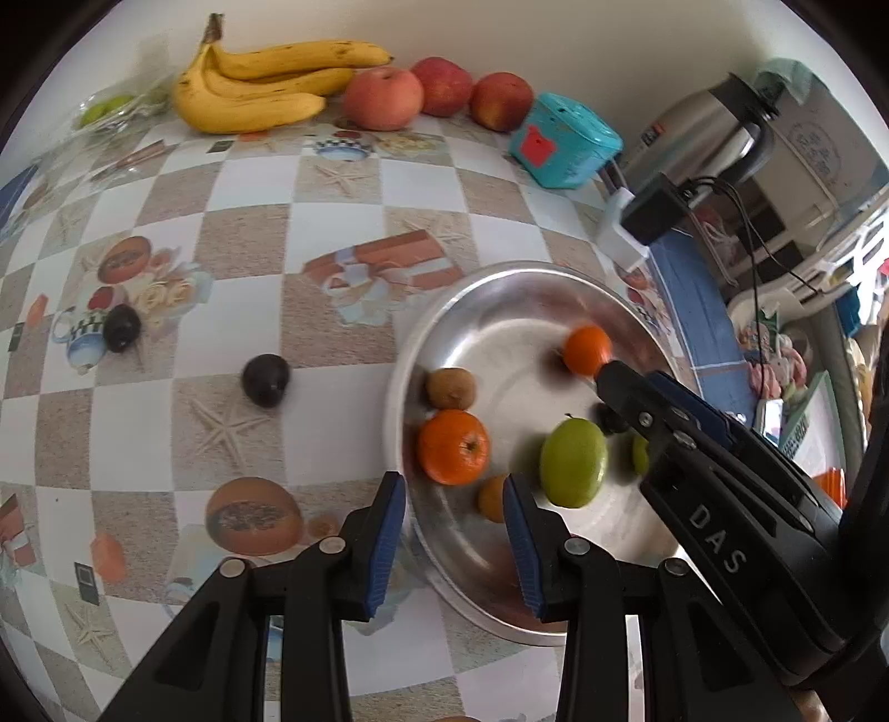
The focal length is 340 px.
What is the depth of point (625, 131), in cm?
37.2
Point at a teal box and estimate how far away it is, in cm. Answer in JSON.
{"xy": [563, 144], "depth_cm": 23.9}
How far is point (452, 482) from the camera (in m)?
0.159
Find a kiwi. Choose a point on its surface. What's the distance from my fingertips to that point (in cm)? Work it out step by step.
Where the fingertips would meet: at (449, 480), depth ≈ 13.1 cm
Kiwi: at (449, 387), depth ≈ 17.0 cm
Ahead = object depth − fingertip depth = 17.0 − 13.1 = 3.9 cm
Right of the fingertips ≈ 0.0 cm
Down from the fingertips ≈ -3.7 cm
Straight-line distance = √(ahead² + right² + down²) = √(3.9² + 0.0² + (-3.7)²) = 5.4 cm
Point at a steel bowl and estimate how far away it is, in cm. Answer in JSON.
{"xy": [501, 324], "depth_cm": 21.2}
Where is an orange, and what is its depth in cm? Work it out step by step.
Pixel: (452, 445)
Edge pixels: (453, 409), (453, 485)
Size in the image = 485 − 409 = 76 px
Real size ≈ 3.6 cm
Distance = focal length × real size / size in the image = 340 × 3.6 / 76 = 16.1 cm
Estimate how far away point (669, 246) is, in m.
0.361
